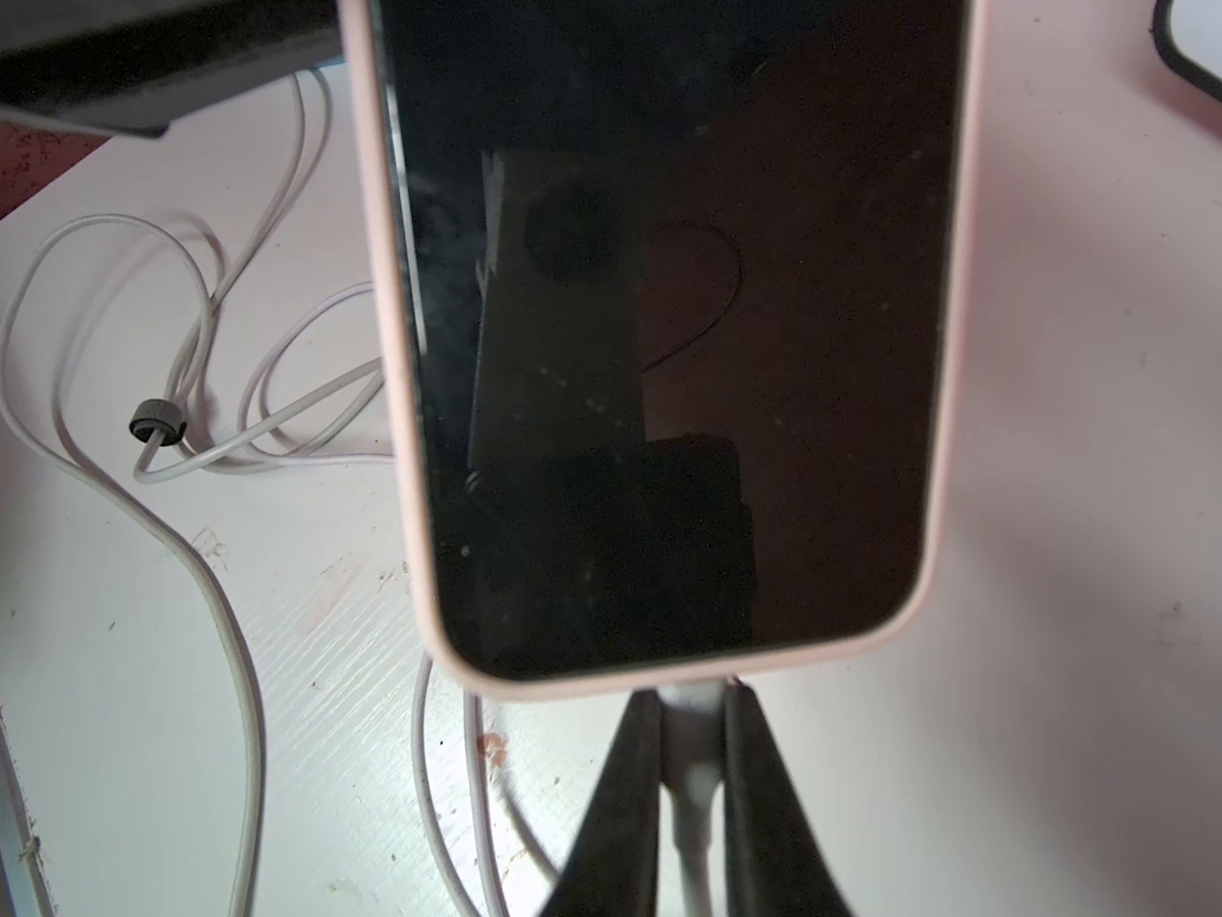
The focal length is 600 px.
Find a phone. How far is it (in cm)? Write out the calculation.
Position in the image: (669, 89)
Endpoints: (377, 310), (969, 236)
Size in pixels = √((969 − 377)² + (310 − 236)²) = 597 px
True size ≈ 7.2 cm
Depth = focal length × true size ÷ size in pixels = 600 × 7.2 ÷ 597 = 7.2 cm
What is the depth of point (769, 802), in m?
0.07
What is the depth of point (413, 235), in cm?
6.7
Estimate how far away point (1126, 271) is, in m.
0.26
